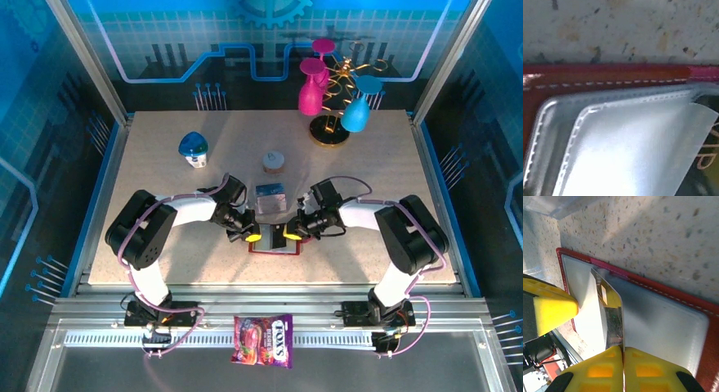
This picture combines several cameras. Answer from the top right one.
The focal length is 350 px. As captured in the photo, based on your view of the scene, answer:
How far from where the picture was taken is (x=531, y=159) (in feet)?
0.209

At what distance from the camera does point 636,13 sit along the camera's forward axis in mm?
71

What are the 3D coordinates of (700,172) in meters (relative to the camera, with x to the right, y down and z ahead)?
(0.026, 0.024, 0.117)

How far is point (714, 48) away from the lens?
10.0 centimetres

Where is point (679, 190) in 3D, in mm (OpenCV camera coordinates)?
(19, 30, 116)

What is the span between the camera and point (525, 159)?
6.3 centimetres

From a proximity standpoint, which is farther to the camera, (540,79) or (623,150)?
(623,150)

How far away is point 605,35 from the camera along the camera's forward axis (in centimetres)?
6.8

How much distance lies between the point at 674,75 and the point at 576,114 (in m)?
0.031

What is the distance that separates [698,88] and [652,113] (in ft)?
0.057

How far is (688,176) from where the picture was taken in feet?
0.377

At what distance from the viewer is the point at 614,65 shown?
0.073 m

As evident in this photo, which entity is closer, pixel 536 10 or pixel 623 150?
pixel 536 10

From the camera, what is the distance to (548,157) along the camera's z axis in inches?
2.62

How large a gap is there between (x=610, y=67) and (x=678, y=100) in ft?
0.085

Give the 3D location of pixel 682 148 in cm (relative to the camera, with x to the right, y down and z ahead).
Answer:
(1.8, 1.5, 10.5)

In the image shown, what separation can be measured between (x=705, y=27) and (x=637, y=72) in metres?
0.024

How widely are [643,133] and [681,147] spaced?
0.022m

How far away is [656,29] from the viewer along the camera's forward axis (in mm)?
78
